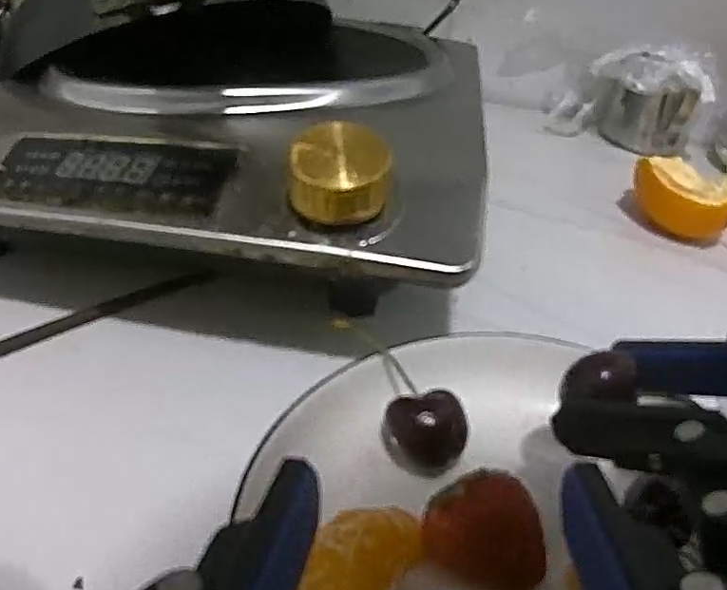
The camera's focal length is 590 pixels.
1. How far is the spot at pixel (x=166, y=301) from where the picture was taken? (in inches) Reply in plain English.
From the viewpoint of this photo, the spot at pixel (x=166, y=301) is 11.0 inches away.
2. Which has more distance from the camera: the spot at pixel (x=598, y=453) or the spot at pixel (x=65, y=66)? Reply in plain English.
Of the spot at pixel (x=65, y=66) and the spot at pixel (x=598, y=453), the more remote from the camera is the spot at pixel (x=65, y=66).
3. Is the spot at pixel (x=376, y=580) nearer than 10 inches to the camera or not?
Yes
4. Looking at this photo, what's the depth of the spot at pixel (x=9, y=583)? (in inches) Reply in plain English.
The distance from the camera to the spot at pixel (x=9, y=583) is 5.9 inches.
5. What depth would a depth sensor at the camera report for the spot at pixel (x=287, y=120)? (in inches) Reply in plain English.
Along the camera's viewing axis, the spot at pixel (x=287, y=120) is 10.8 inches out.
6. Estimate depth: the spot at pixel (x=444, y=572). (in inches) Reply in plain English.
The spot at pixel (x=444, y=572) appears at a camera distance of 6.4 inches.
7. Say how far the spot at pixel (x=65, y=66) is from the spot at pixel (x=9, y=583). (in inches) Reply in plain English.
The Euclidean distance from the spot at pixel (x=65, y=66) to the spot at pixel (x=9, y=583) measures 11.5 inches.
